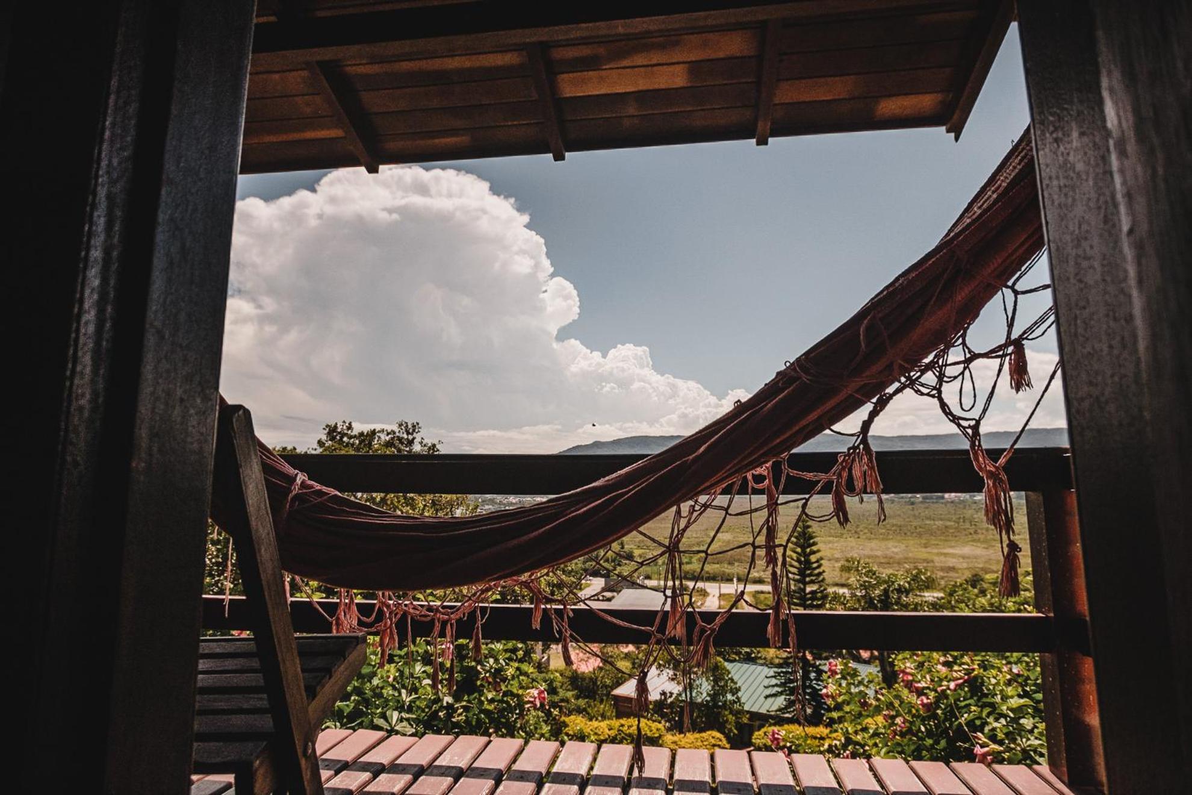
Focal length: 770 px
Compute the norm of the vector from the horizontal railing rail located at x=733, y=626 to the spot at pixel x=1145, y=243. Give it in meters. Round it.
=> Around 1.20 m.
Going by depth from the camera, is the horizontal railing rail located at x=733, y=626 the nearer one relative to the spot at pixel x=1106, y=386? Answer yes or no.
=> No.
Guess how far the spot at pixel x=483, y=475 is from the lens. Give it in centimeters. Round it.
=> Around 197 cm.
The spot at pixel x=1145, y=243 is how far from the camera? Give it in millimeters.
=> Around 1417 mm.
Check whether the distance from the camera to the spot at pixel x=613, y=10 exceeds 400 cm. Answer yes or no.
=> No.
